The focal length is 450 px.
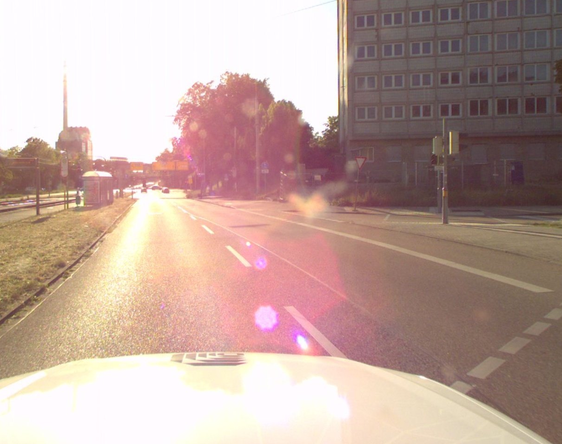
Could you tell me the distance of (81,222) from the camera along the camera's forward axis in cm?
1801

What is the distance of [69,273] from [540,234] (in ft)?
35.9

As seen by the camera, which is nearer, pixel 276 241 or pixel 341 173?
pixel 276 241

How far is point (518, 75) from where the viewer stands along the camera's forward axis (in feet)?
137

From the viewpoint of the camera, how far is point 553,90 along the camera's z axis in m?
40.5

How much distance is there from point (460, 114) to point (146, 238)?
35448mm

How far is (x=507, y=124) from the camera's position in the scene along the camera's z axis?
40.9 m

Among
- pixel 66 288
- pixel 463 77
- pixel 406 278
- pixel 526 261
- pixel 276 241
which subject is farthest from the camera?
pixel 463 77

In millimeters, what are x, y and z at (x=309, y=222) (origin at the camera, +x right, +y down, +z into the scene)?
(898, -8, 16971)

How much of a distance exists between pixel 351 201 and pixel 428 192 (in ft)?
14.4

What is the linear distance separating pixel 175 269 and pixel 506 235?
327 inches

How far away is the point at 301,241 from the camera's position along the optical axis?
11.9 meters

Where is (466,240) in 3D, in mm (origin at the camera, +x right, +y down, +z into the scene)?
(4007, 360, 11107)

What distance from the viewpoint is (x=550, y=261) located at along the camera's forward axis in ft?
28.4

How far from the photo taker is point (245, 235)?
13.5 meters

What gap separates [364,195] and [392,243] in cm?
1640

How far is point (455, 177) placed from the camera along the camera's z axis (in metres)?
30.0

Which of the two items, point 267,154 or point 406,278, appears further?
point 267,154

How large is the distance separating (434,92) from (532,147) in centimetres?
889

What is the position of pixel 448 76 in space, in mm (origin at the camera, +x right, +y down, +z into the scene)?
(13934, -12485, 40932)

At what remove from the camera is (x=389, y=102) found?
41301mm

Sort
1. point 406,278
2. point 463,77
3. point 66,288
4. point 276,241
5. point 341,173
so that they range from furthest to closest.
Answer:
1. point 341,173
2. point 463,77
3. point 276,241
4. point 406,278
5. point 66,288

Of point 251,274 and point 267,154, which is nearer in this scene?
point 251,274
